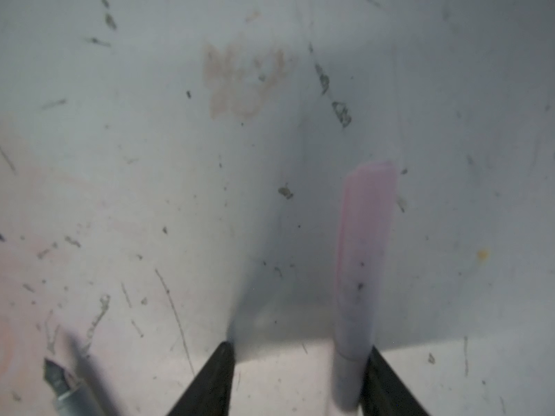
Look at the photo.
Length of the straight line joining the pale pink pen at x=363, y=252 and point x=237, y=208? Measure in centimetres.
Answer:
Approx. 5.0 cm
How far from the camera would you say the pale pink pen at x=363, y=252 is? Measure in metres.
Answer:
Approx. 0.087 m
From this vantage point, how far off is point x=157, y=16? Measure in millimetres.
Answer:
Approx. 80 mm
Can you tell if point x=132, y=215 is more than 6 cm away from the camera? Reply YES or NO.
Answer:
YES
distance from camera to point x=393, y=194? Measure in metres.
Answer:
Approx. 0.085 m
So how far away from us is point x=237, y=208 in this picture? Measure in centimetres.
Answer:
Approx. 8.8 cm
